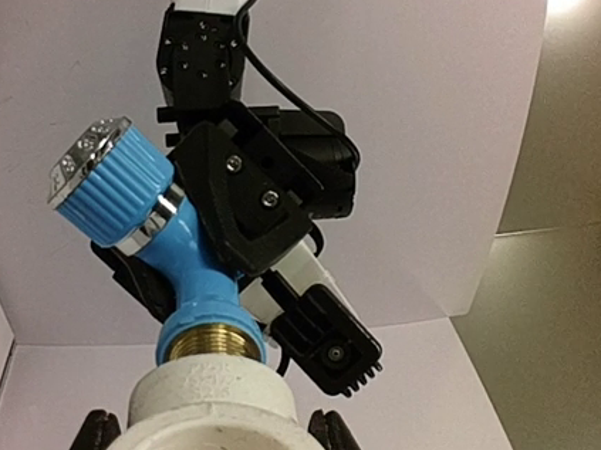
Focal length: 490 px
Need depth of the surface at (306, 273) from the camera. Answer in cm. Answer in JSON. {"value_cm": 24.7}
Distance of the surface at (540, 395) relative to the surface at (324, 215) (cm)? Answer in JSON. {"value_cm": 93.4}
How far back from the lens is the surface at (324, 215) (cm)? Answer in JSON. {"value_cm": 31.0}
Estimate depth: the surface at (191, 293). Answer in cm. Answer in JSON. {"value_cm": 14.2}
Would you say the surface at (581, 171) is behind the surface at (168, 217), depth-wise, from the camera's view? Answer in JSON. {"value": true}
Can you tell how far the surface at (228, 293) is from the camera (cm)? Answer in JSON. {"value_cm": 14.5}
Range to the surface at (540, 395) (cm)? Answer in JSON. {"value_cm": 97.3}
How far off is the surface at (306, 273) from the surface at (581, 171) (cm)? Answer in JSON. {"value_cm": 145.4}
